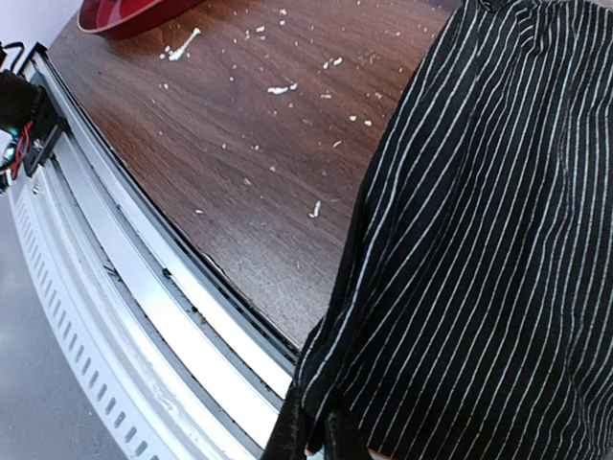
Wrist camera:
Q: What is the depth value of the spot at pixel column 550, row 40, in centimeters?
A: 12.9 centimeters from the camera.
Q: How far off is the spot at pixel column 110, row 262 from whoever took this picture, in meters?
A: Somewhere near 0.181 meters.
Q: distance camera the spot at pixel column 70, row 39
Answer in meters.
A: Looks like 0.301 meters.
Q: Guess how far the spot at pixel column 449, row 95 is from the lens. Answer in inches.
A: It's about 5.4 inches away.
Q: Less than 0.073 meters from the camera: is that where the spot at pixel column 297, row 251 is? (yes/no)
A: No.
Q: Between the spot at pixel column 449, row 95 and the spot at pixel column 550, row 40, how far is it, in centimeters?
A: The distance is about 8.3 centimeters.
